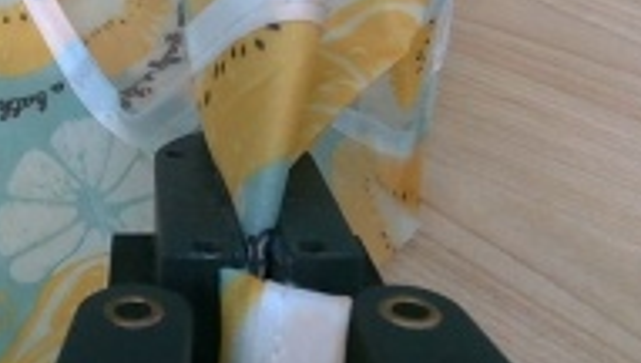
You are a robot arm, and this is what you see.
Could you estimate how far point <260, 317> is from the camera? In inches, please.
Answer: Approx. 2.9 in.
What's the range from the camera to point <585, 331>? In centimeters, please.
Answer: Approx. 17.2 cm.
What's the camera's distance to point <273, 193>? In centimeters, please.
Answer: Approx. 9.2 cm.
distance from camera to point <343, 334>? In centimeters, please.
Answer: Approx. 7.5 cm.
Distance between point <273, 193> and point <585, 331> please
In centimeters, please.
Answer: Approx. 10.5 cm.
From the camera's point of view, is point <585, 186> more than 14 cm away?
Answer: Yes.
